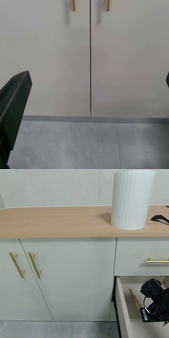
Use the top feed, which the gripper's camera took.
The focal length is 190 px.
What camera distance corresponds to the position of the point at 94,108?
71.5 cm

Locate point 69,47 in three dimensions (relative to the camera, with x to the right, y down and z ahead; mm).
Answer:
(-44, -105, 527)

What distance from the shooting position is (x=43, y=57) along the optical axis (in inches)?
21.75

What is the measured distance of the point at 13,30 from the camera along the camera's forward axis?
0.495m

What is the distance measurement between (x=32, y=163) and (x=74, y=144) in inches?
6.98

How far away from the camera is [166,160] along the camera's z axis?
70.9 cm

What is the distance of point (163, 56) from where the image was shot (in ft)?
1.776

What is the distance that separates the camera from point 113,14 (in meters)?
0.456

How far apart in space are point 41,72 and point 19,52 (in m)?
0.091

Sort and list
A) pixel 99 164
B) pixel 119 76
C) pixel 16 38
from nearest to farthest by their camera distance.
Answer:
1. pixel 16 38
2. pixel 119 76
3. pixel 99 164

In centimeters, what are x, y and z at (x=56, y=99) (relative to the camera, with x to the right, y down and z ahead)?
(-10.4, 5.6, 68.3)

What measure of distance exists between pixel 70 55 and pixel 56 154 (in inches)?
16.64

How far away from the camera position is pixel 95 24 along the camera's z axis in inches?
18.73

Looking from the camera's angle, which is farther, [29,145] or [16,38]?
[29,145]

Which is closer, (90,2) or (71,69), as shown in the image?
(90,2)

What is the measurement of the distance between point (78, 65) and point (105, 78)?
0.101 m

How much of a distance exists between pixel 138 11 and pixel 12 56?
0.378 metres

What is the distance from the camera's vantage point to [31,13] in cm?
46.0

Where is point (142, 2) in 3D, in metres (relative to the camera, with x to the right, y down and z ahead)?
(0.136, -0.196, 0.434)

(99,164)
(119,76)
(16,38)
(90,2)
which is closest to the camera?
(90,2)

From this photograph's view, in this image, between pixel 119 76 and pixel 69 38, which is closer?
pixel 69 38

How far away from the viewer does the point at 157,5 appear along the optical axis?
438 millimetres

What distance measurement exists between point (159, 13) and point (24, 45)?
1.216 feet
